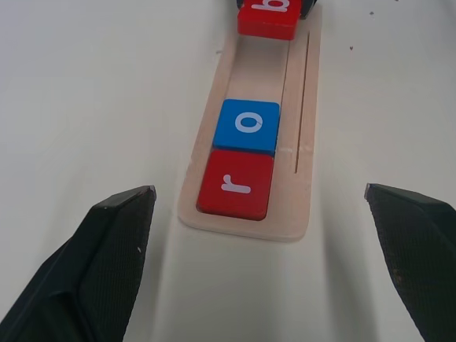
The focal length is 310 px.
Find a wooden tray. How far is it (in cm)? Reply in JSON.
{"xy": [258, 68], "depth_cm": 16.9}
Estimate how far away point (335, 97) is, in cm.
15.9
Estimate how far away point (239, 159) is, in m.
0.128
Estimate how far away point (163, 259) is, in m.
0.124
